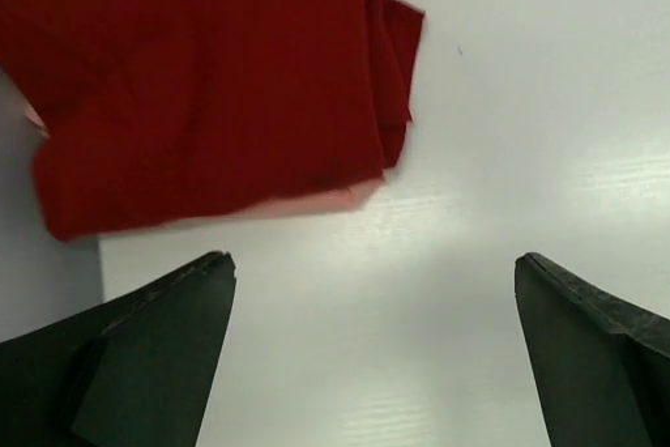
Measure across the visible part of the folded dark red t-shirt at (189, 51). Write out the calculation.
True size ≈ 27.7 cm
Opposite edges: (4, 71), (421, 28)
Size in pixels = √((421 - 4)² + (71 - 28)²) = 419 px
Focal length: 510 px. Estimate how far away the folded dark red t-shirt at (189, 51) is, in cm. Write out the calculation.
Depth = focal length × true size / size in pixels = 510 × 27.7 / 419 = 33.7 cm
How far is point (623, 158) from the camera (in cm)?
34.5
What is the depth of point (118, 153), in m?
0.312
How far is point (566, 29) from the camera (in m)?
0.356
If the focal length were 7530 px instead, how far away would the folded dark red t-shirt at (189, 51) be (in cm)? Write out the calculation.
Depth = focal length × true size / size in pixels = 7530 × 27.7 / 419 = 497.8 cm
